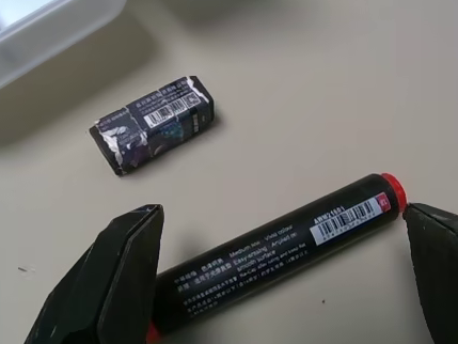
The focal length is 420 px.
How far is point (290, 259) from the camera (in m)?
0.13
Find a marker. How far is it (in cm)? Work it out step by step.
Position in the image: (273, 252)
Edges: (256, 229), (281, 278)
Size in pixels = sqrt((281 - 256)**2 + (278 - 229)**2) = 55 px
Physical size ~ 1.7 cm
Distance from the camera = focal length * physical size / size in pixels = 420 * 1.7 / 55 = 13.0 cm
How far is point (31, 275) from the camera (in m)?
0.13
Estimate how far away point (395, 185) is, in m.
0.15
